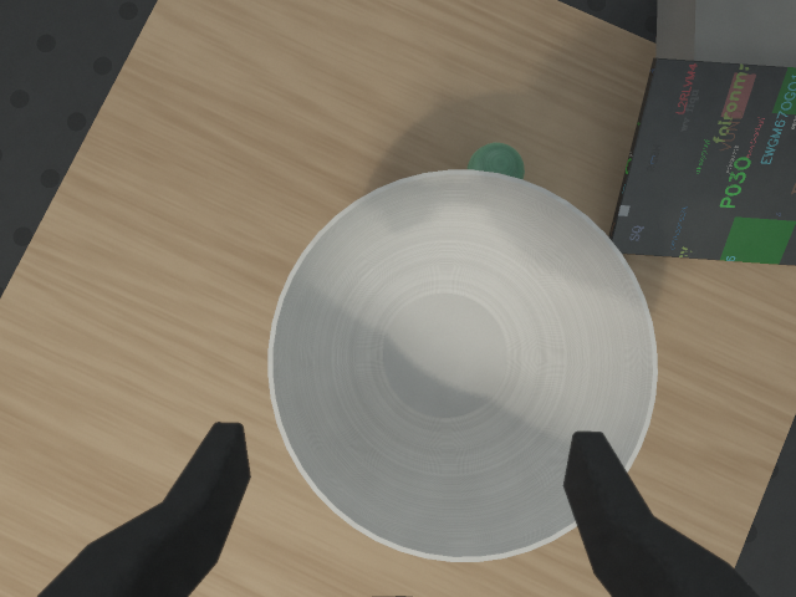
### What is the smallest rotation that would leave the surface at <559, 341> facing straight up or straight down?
~47 deg

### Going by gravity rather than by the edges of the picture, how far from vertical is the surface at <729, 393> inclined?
~90 deg

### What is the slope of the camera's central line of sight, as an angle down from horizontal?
~85 deg

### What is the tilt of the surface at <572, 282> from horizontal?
~65 deg

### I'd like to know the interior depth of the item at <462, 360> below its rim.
~7.2 centimetres

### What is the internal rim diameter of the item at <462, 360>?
~14.2 centimetres

